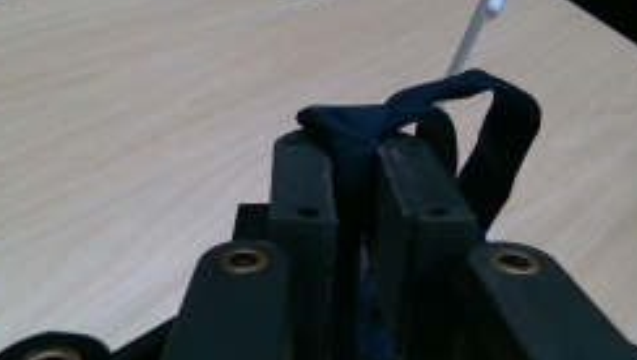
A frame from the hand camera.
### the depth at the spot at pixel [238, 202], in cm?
33.7 centimetres

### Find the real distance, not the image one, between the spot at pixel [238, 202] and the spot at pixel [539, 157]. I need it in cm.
23.1 centimetres

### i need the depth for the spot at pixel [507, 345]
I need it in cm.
6.4 centimetres

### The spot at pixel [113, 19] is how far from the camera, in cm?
41.8 centimetres

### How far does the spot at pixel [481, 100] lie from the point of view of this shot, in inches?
17.6 inches

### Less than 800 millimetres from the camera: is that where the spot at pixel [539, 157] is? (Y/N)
Y

